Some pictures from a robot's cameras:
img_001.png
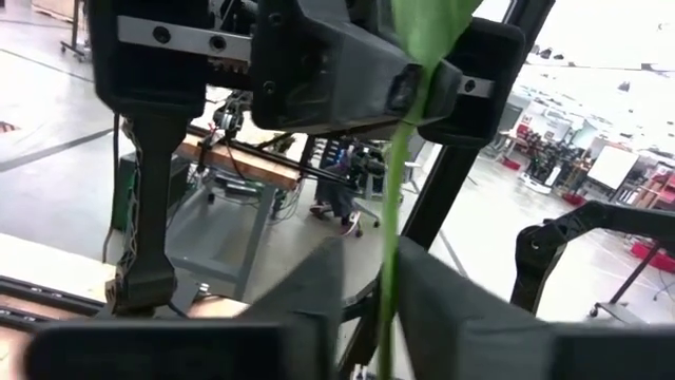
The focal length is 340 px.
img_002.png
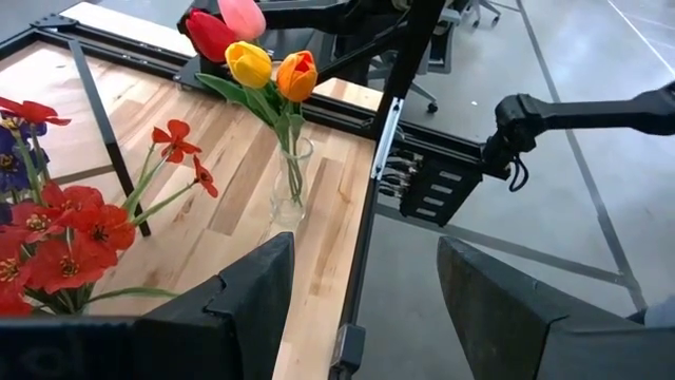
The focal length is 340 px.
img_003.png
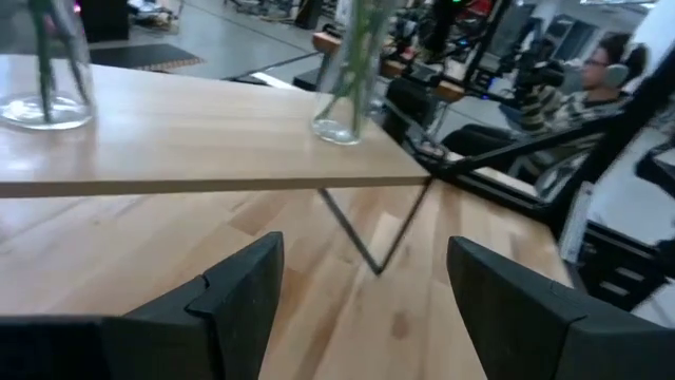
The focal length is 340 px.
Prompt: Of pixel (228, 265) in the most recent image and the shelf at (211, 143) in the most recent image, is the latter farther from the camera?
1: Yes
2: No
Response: 1

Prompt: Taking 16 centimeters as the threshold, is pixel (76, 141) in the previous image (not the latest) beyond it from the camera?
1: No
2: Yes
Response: 2

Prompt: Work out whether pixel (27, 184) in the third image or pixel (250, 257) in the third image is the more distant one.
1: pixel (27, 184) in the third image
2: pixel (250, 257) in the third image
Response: 1

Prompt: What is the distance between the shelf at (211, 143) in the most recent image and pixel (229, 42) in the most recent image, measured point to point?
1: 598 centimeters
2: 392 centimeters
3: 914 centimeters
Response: 2

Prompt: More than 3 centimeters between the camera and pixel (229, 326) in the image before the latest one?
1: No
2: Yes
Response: 2

